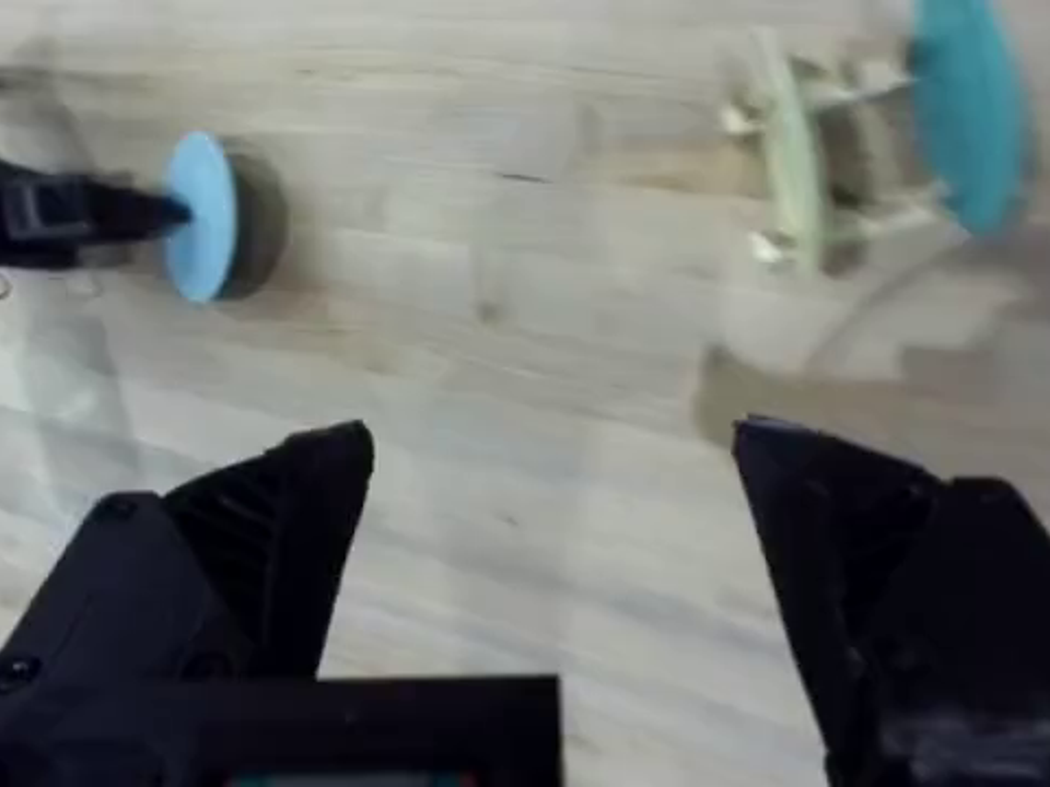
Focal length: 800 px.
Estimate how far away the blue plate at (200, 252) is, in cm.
54.3
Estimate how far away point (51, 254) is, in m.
0.549
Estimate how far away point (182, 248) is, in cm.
57.0
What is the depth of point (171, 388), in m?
0.601
